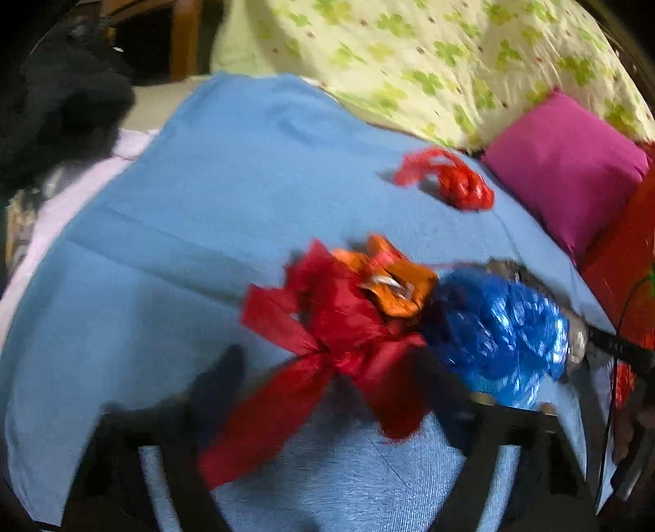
proximity winner the orange wrapper at [397, 286] vs the surface at [156, 249]	orange wrapper at [397, 286]
proximity winner the surface at [466, 188] vs the blue foil wrapper at [499, 332]	blue foil wrapper at [499, 332]
proximity winner the red plastic bag at [327, 348] vs the surface at [405, 378]	surface at [405, 378]
proximity winner the surface at [276, 235] vs the surface at [370, 291]	surface at [370, 291]
depth of the surface at [316, 333] (centimetres)	13
viewer distance to the surface at [521, 309] (centimetres)	10
straight-line distance the orange wrapper at [397, 286] to the surface at [466, 188] (centimetres)	20
